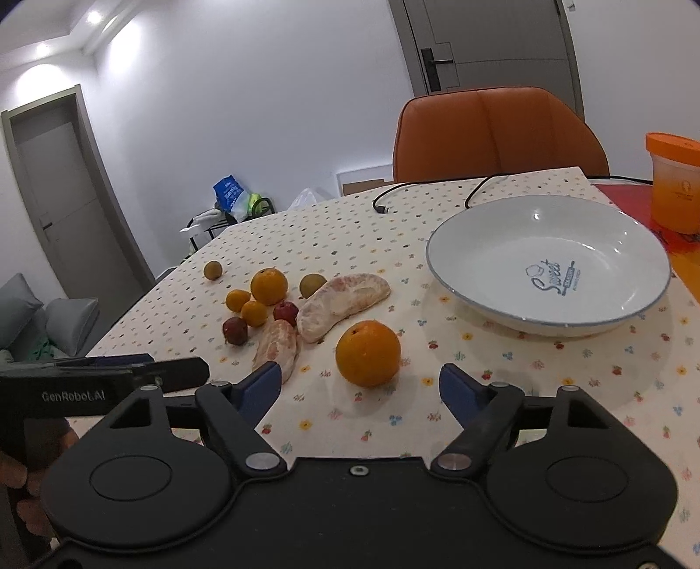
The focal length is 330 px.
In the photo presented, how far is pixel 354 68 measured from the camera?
4.668 feet

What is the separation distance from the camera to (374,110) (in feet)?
5.03

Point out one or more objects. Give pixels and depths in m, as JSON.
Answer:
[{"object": "large orange", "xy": [369, 352], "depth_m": 0.194}, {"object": "empty white bowl", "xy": [481, 228], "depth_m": 0.299}]

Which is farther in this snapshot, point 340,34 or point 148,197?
point 148,197

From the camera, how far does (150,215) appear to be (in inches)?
91.58

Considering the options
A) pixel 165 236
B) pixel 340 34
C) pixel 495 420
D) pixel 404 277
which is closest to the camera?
pixel 495 420

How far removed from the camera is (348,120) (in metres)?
1.59

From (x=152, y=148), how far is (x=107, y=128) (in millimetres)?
618

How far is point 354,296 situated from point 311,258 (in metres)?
0.14

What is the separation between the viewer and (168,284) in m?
0.47

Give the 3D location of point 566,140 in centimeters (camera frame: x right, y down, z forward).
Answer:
(43.6, -31.4, 53.3)

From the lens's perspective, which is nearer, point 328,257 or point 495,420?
point 495,420

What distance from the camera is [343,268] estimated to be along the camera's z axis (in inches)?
13.95

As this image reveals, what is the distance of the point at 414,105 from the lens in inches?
22.95

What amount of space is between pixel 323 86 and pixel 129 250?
2.07m

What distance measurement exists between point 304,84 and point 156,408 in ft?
6.15

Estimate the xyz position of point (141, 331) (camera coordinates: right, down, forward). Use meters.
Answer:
(-0.287, 0.056, 0.359)

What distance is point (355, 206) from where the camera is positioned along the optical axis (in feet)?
1.72
